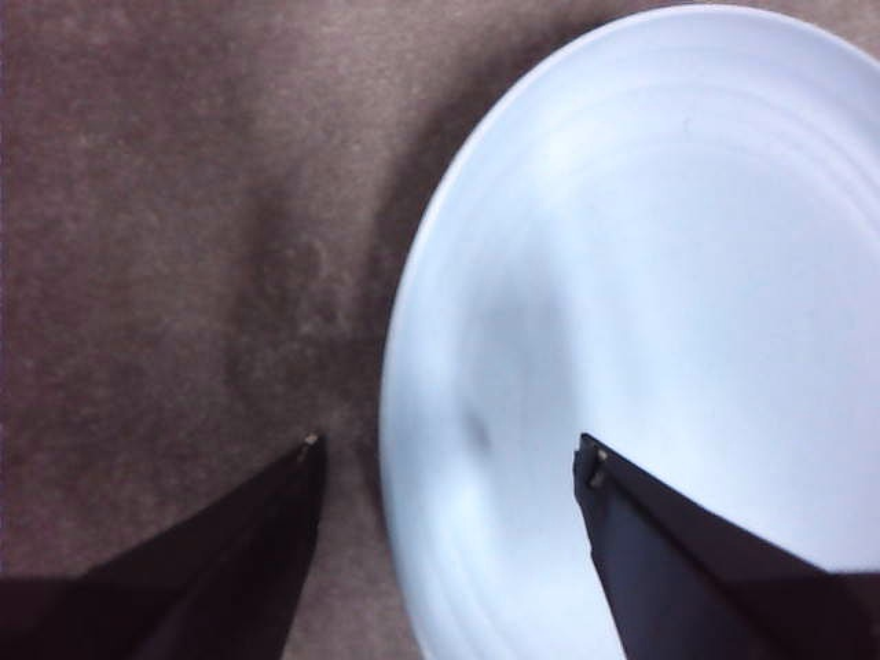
**Q: lateral offset of the plate seen at x=662, y=274 from the end effector's fingertips. Round it.**
0.06m to the right

**how much further forward from the fingertips to the plate seen at x=662, y=274
Round it.**
0.05m

**What's the vertical misalignment between the gripper heading and the plate seen at x=662, y=274, seen in the wrist cam? Round it.**
0.03m up

